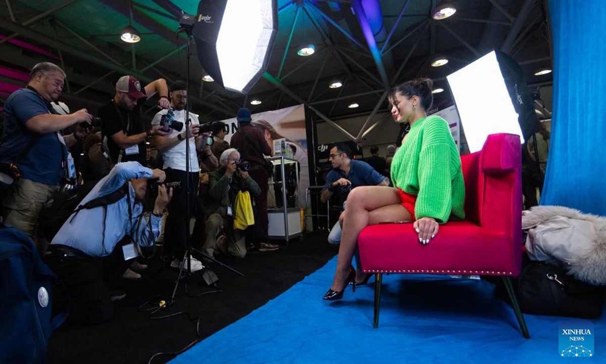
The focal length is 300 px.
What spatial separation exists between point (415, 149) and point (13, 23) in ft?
19.5

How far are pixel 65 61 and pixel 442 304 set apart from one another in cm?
847

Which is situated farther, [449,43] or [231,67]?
[449,43]

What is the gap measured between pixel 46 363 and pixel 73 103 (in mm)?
8737

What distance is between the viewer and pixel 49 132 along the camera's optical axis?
1.77 metres

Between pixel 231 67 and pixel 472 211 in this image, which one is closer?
pixel 472 211

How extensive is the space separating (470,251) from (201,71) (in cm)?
784

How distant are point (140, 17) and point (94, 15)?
30.6 inches

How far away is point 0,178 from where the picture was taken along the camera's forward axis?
161 centimetres

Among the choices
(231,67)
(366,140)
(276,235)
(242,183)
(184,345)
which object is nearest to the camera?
(184,345)

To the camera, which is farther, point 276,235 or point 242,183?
point 276,235

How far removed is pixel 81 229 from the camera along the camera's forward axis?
67.2 inches

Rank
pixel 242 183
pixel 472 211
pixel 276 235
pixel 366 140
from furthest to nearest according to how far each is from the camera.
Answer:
pixel 366 140
pixel 276 235
pixel 242 183
pixel 472 211

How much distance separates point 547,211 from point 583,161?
0.58m

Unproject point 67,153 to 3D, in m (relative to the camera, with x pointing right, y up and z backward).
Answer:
(-1.60, 0.19, -2.07)

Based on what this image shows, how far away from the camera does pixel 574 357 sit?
103 cm

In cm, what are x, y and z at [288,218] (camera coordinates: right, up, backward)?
(-20, -52, -429)

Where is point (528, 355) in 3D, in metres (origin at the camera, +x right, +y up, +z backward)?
(0.78, -0.60, -1.05)

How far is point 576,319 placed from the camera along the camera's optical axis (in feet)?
4.28

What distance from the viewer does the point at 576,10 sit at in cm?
186

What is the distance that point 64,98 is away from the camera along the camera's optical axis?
6.94 meters

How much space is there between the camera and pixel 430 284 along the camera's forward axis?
1.95 metres

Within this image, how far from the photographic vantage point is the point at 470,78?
9.23ft
